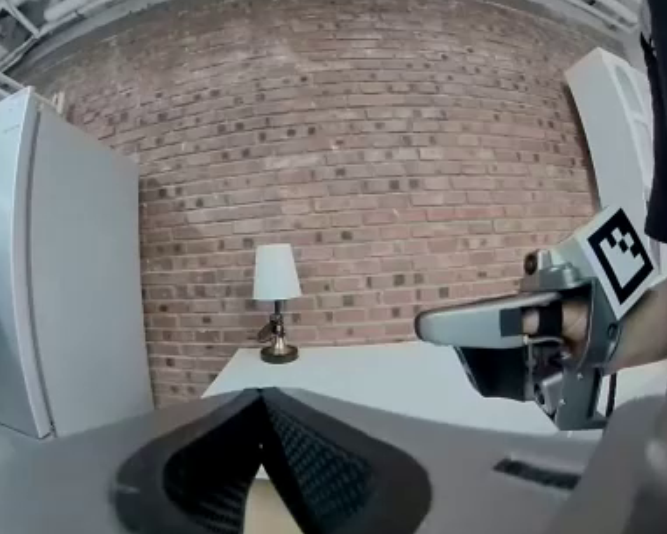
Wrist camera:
Q1. The spot at column 489, row 289 — depth, in m? No need to be exact.
A1. Approx. 1.08 m

Q2. Not the pixel distance, the real one: how far is the spot at column 338, row 231 from the spot at column 305, row 86, in m? No need to be exact.
A2. Approx. 0.62 m

Q3. Compared with the spot at column 480, row 235, is the spot at column 149, row 382 closer to the camera?
A3. Yep

Q4. What is the distance between the spot at column 480, row 235 and the spot at column 137, row 90, measured point to point, in m? No need to be exact.
A4. Approx. 1.65 m

Q5. Give an estimate of the distance between the spot at column 489, row 289 and the spot at column 149, row 382. Give it in m. No need to be exact.
A5. Approx. 1.43 m

Q6. what depth is the spot at column 338, row 231 at
Give it in m. No need to be exact.
A6. Approx. 0.99 m

Q7. Depth of the spot at column 137, row 90 from the viewer, in m? No need to be exact.
A7. Approx. 0.86 m

Q8. Please report the distance between the lens and the spot at column 128, row 140. Give it in m. No need to be exact.
A8. Approx. 0.86 m

